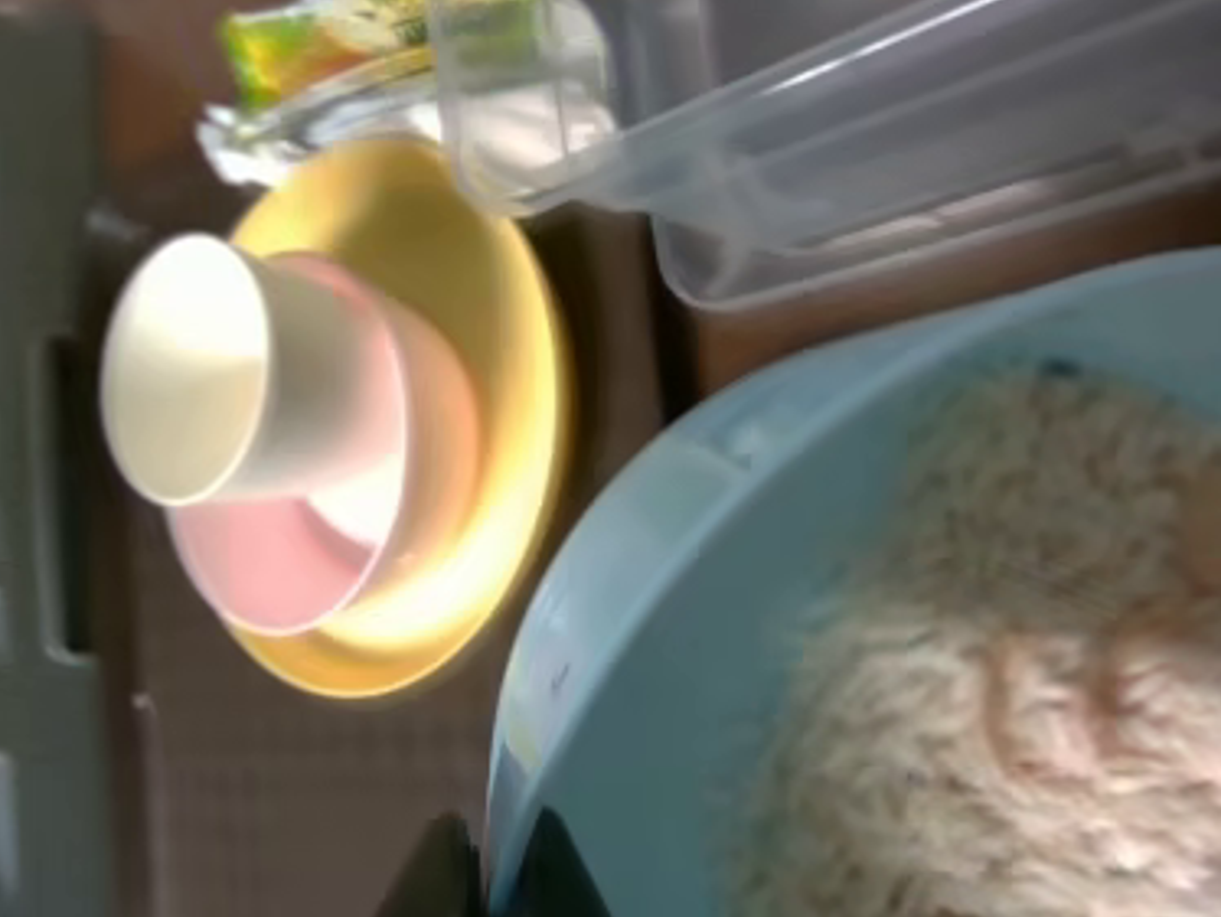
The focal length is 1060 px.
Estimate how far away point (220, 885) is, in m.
0.426
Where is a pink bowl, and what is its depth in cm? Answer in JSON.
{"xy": [288, 556], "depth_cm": 36.4}
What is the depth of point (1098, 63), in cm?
18.6
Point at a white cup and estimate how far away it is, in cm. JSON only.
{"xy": [305, 435], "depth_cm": 28.4}
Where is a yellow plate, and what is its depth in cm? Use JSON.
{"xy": [370, 207], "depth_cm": 35.5}
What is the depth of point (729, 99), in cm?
17.8
